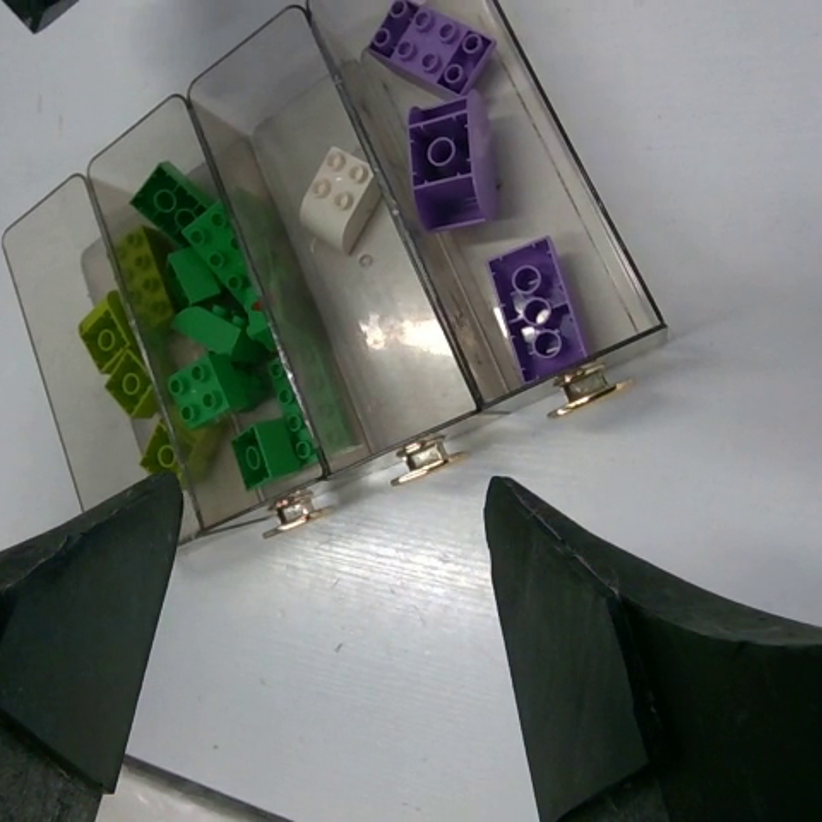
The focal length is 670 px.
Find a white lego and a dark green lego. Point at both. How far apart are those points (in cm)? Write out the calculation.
White lego: pixel (343, 196), depth ≈ 35.9 cm
Dark green lego: pixel (172, 201), depth ≈ 41.1 cm
Offset across the image ≈ 10.7 cm
Depth offset = 41.1 - 35.9 = 5.2 cm
Straight-line distance = √(offset across the image² + depth offset²) = √(10.7² + 5.2²) = 11.9 cm
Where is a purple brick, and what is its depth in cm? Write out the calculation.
Location: (449, 132)
Edge pixels: (444, 103), (460, 227)
Apparent size = √((460 - 444)² + (227 - 103)²) = 125 px
Real size ≈ 5.9 cm
Depth = focal length × real size / apparent size = 670 × 5.9 / 125 = 31.6 cm
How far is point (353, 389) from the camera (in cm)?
37.8
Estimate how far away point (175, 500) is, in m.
0.15
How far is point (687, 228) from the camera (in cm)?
30.7
